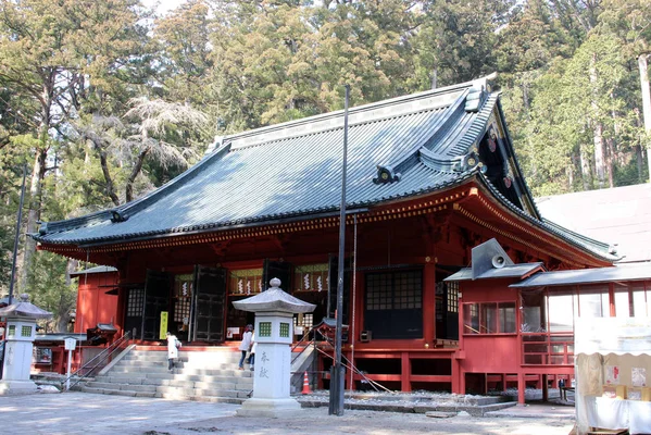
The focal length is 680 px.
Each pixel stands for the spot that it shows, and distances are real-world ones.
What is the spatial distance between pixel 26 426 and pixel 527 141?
119 feet

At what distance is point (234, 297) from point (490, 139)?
9.10 metres

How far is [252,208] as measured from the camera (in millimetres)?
18533

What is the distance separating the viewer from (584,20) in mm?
52578

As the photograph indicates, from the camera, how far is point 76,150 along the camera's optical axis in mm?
34979

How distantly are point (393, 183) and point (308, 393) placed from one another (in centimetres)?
528

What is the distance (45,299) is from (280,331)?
73.9 ft

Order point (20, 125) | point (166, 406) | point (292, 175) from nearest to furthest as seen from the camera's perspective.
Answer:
point (166, 406)
point (292, 175)
point (20, 125)

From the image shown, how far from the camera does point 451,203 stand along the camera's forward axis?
14818mm

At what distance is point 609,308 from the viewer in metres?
13.6

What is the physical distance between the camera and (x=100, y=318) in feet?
89.3

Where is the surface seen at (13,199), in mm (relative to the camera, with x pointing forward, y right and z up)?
(32606, -15057, 865)

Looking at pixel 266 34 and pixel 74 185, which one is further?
pixel 266 34

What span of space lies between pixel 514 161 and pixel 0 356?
15.6m

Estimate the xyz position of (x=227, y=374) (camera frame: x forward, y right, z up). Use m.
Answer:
(16.27, -2.36, -3.78)

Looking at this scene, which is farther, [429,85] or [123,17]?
[429,85]

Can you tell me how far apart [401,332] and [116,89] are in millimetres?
26365

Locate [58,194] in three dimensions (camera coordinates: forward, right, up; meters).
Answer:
(31.43, -12.44, 1.09)

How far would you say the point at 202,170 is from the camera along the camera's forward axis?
25.6 meters

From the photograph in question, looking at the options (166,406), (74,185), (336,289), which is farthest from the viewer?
(74,185)

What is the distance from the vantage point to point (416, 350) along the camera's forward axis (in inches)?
595

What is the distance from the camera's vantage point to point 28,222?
33449 millimetres
